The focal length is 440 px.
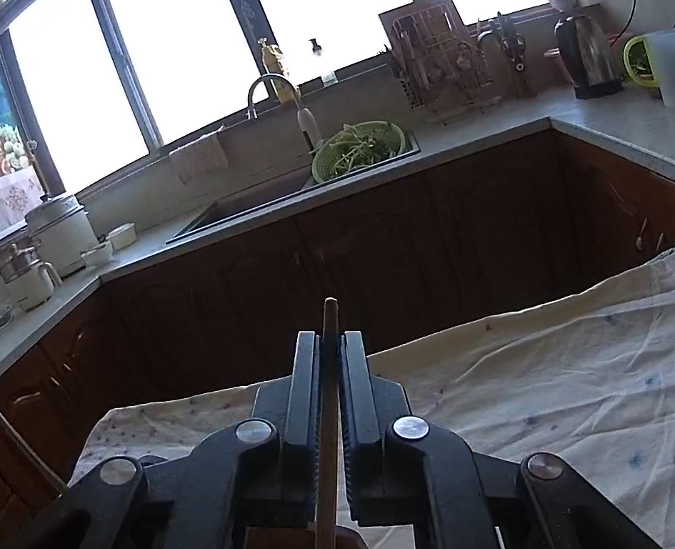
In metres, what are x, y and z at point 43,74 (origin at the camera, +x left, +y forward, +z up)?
(1.529, 1.735, 0.999)

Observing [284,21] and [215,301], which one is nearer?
[215,301]

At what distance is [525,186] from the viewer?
1037 millimetres

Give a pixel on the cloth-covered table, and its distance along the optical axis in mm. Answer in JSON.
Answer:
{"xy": [672, 419], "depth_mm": 242}

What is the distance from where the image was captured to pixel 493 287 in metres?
1.169

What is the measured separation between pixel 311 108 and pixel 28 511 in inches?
61.77

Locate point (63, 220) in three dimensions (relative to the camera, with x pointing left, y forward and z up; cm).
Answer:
(106.8, 147.4, 18.8)

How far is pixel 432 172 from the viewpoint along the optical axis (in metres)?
1.055

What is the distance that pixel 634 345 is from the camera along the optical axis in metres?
0.322

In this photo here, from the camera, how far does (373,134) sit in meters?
1.309

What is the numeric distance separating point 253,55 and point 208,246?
0.931 metres

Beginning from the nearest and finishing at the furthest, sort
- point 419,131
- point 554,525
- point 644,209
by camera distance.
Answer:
point 554,525 → point 644,209 → point 419,131

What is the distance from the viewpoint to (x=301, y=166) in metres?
1.589

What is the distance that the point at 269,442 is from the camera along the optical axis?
77mm

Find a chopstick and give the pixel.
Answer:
(329,427)

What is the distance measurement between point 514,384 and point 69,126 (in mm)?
2285

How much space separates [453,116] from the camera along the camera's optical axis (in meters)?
1.332

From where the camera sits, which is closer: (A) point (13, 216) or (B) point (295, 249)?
(B) point (295, 249)

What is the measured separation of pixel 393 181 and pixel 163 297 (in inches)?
30.54
